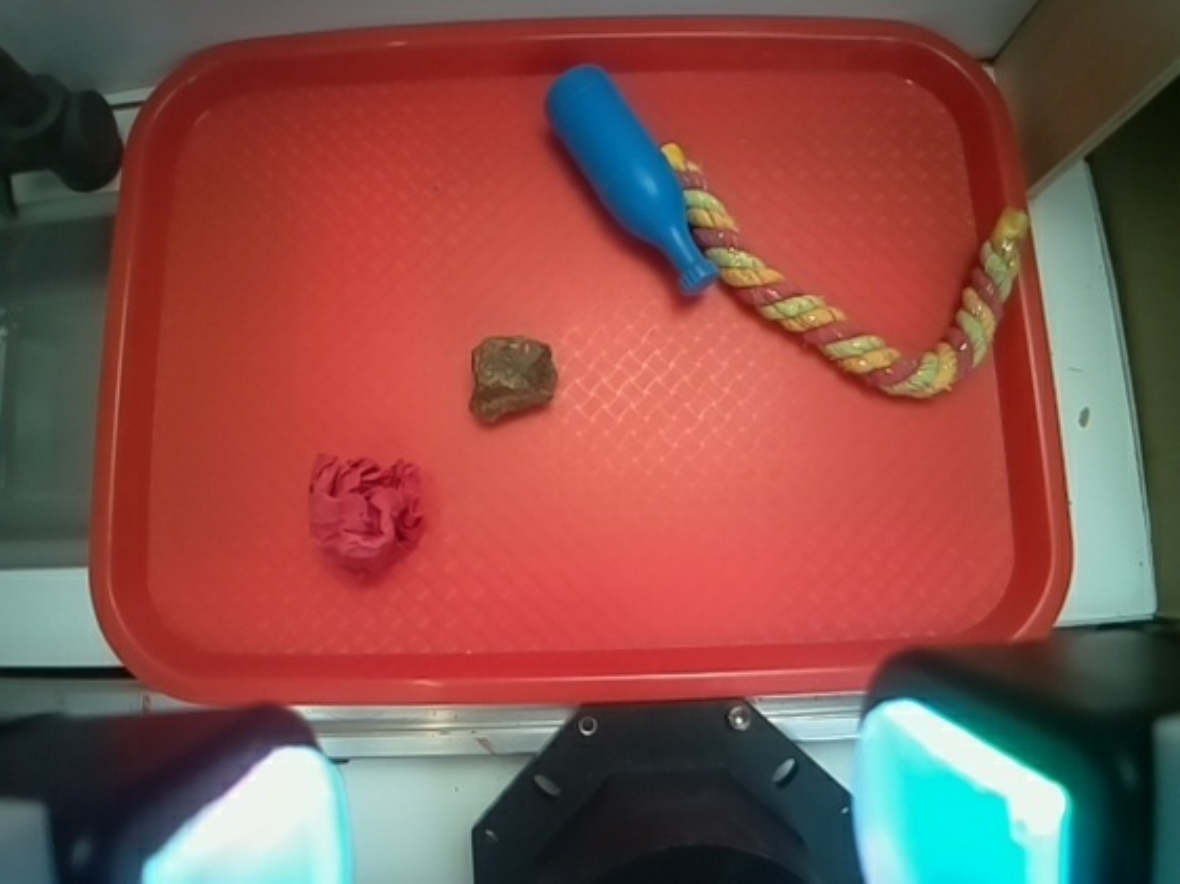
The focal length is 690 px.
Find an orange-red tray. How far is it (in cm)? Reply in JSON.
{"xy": [810, 528], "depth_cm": 29.5}
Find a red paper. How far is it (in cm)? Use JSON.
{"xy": [365, 510], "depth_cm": 26.0}
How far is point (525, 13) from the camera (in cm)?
30.3
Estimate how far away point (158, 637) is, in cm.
27.8
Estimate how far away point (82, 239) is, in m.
0.303
